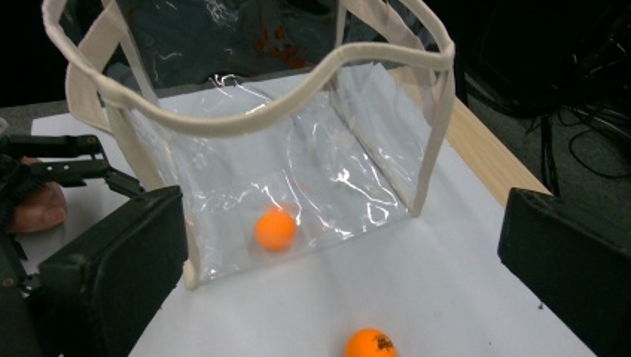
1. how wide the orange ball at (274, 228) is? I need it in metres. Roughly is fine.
~0.04 metres.
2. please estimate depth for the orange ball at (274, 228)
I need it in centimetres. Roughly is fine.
~30 centimetres.
